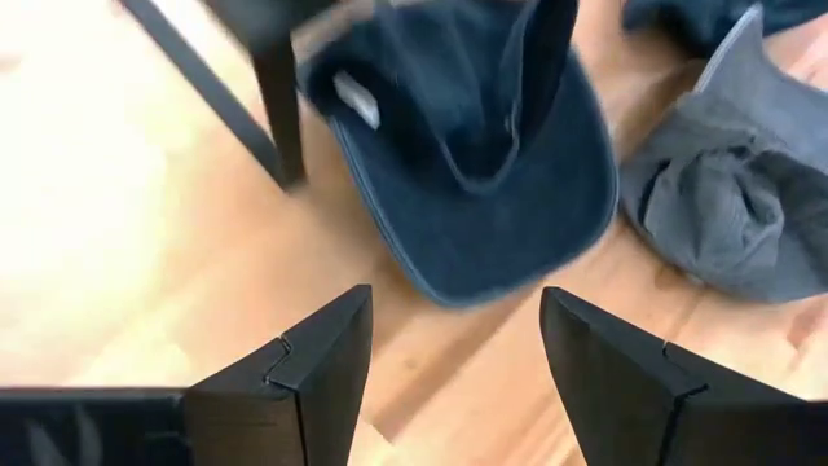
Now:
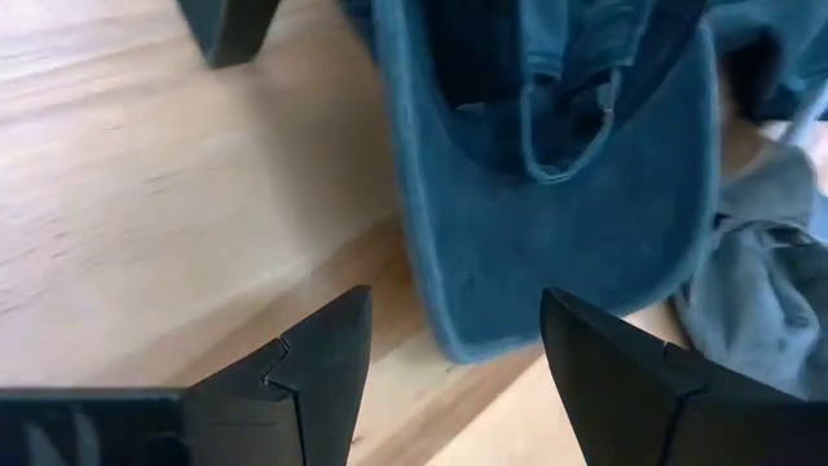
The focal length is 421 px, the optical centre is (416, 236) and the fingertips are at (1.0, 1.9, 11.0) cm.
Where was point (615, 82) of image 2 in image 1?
[514, 111]
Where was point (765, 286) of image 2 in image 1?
[728, 199]
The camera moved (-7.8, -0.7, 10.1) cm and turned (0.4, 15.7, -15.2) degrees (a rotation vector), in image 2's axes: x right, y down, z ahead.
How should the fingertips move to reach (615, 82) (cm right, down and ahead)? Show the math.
Match in image 1: (514, 111)
Lens distortion: small
Corrected for the turn = (514, 111) rotated by (-0.4, -15.7, 15.2) degrees = (426, 132)
Disparity in x = 426 − 615 = -189 px
Pixels from centre = 426 − 416 = 10 px
Depth = (focal length × move right − pixels from centre × move ahead) / disparity = (421 × (-7.8) − 10 × 10.1) / (-189) = (-3283.8 − 101) / (-189) = -3384.8 / (-189) = 17.9 cm
Right of the camera = (x − centre x) × depth / focal length = (615 − 416) × 17.9 / 421 = 8.5 cm
Down from the camera = (y − centre y) × depth / focal length = (82 − 236) × 17.9 / 421 = -6.5 cm
From the fingertips = (right, down, depth) − fingertips = (8.5, -6.5, 17.9) − (1.0, 1.9, 11.0) = (7.5, -8.4, 6.9) cm
Between the fingers? no
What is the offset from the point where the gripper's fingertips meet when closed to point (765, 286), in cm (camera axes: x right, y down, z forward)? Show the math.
Match in image 1: (728, 199)
Lens distortion: small
Corrected for the turn = (728, 199) rotated by (-0.4, -15.7, 15.2) degrees = (576, 264)
Disparity in x = 576 − 765 = -189 px
Pixels from centre = 576 − 416 = 160 px
Depth = (focal length × move right − pixels from centre × move ahead) / disparity = (421 × (-7.8) − 160 × 10.1) / (-189) = (-3283.8 − 1616) / (-189) = -4899.8 / (-189) = 25.9 cm
Right of the camera ≈ 21.8 cm
Down from the camera ≈ 3.1 cm
From the fingertips = (right, down, depth) − fingertips = (21.8, 3.1, 25.9) − (1.0, 1.9, 11.0) = (20.8, 1.2, 14.9) cm
Between the fingers? no
